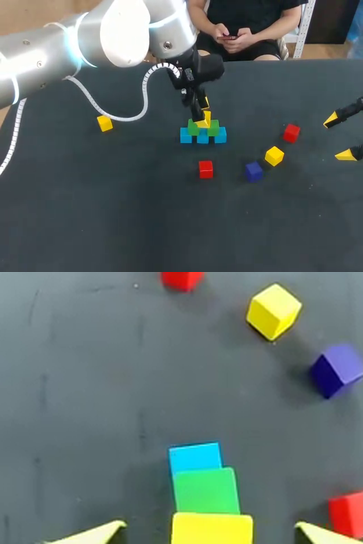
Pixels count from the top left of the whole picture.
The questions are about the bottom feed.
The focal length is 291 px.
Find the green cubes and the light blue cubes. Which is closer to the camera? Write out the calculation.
Green cubes: pixel (206, 491), depth ~ 13.9 cm
Light blue cubes: pixel (196, 459), depth ~ 17.4 cm
Compare the depths: 13.9 < 17.4
Closer to the camera: green cubes
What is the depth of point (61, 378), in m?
0.22
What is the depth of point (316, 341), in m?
0.25
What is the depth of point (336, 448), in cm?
21.4
